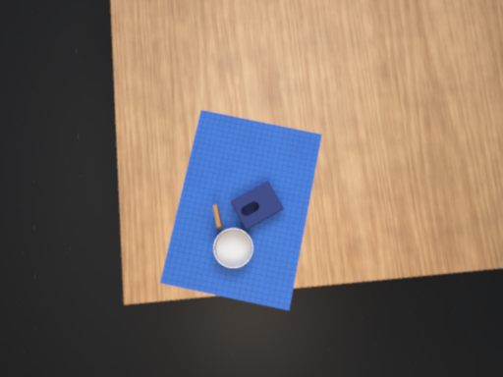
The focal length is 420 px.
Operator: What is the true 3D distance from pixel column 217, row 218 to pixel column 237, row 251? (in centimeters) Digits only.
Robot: 9.2
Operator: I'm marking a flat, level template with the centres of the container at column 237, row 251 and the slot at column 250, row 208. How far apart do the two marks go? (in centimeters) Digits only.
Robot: 8.2
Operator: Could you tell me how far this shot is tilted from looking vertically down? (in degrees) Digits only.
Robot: 9
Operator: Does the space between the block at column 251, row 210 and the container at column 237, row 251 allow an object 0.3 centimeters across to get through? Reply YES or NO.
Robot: YES.
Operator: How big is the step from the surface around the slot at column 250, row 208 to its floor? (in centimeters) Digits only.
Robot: 2.7
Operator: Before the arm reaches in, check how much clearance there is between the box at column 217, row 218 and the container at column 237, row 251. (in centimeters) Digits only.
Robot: 0.7
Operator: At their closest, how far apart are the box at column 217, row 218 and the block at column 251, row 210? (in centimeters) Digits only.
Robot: 2.6
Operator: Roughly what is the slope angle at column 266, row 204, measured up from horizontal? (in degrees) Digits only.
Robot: 0
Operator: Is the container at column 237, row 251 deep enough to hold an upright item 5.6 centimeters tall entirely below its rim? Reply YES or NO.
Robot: NO.
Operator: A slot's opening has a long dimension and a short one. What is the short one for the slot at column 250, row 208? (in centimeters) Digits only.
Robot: 2.0
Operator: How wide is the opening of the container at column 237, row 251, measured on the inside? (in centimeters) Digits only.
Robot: 7.2
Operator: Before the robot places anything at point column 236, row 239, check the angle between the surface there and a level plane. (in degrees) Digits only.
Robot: 0
